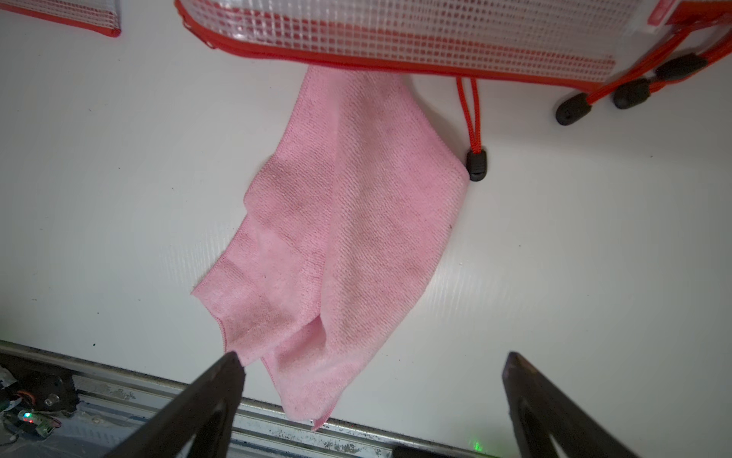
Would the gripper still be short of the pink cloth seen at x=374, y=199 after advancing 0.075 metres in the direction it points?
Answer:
yes
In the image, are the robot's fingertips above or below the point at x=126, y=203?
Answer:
below
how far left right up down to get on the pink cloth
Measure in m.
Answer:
right 0.005, then up 0.018
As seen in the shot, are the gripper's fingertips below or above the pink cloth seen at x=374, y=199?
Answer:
below
